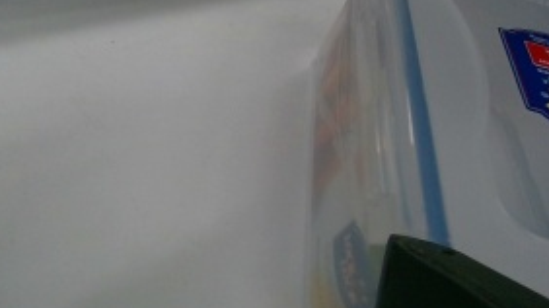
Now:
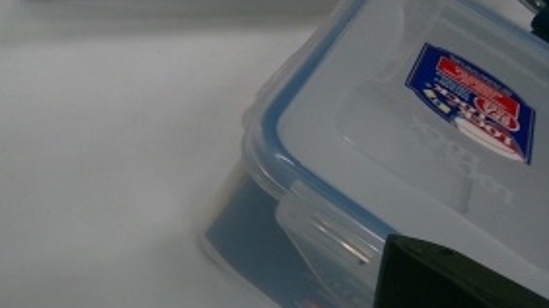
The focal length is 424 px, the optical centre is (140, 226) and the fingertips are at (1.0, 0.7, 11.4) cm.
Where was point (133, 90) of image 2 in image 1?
[84, 90]
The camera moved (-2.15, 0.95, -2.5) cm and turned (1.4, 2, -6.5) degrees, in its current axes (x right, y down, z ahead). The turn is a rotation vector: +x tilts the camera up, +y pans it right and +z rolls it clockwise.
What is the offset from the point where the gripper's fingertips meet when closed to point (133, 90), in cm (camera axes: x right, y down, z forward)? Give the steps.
Match in image 1: (84, 90)
Lens distortion: small
With the camera's turn undone = (84, 90) rotated by (-1.4, -2, 6.5) degrees = (85, 94)
Shift in x = 85 - 133 = -48 px
Pixels from centre = 85 - 140 = -55 px
Depth = (focal length * move right - pixels from centre * move ahead) / shift = (424 * (-2.15) - (-55) * (-2.5)) / (-48) = (-911.6 - 137.5) / (-48) = -1049.1 / (-48) = 21.9 cm
Right of the camera = (x - centre x) * depth / focal length = (133 - 140) * 21.9 / 424 = -0.4 cm
Down from the camera = (y - centre y) * depth / focal length = (90 - 226) * 21.9 / 424 = -7.0 cm
From the fingertips = (right, down, depth) - fingertips = (-0.4, -7.0, 21.9) - (1.0, 0.7, 11.4) = (-1.4, -7.7, 10.5) cm
If I closed now, would that point be between the fingertips? no
